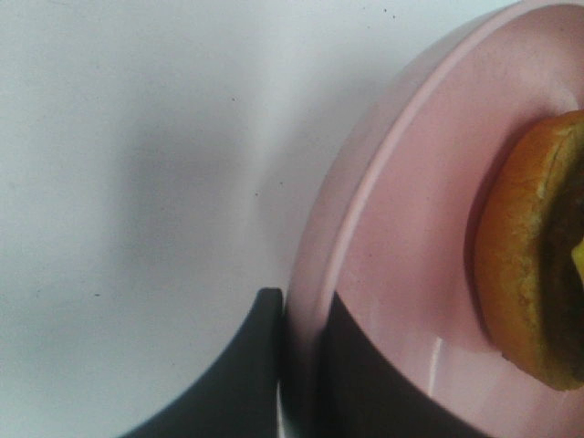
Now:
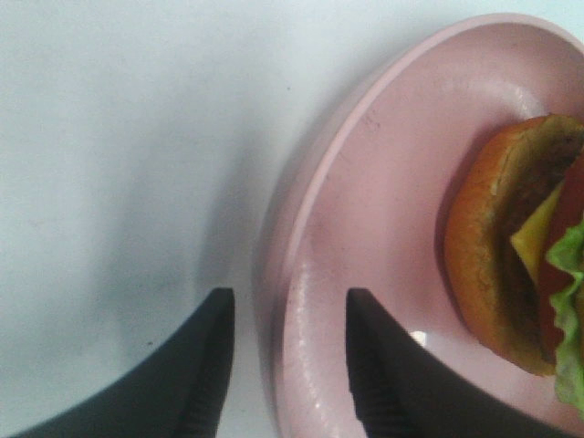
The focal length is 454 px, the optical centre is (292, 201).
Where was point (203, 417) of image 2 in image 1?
on the gripper
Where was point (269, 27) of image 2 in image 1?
[215, 57]
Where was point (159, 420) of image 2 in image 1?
on the gripper
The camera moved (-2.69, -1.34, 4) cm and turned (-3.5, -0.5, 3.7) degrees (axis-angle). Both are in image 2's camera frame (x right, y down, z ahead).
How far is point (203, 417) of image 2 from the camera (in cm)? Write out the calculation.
In image 1: it moves with the camera, so can't triangulate
Estimated depth: about 8.1 cm
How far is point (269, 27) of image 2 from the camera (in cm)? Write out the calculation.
In image 1: (215, 57)
Lens distortion: small
With the camera's turn undone = (215, 57) rotated by (3.5, 0.5, -3.7) degrees = (207, 31)
Disparity in x = 207 - 269 = -62 px
Pixels from centre = 207 - 292 = -85 px
Depth = (focal length * move right - pixels from centre * move ahead) / disparity = (454 * (-2.69) - (-85) * 4) / (-62) = (-1221.26 - (-340)) / (-62) = -881.26 / (-62) = 14.2 cm
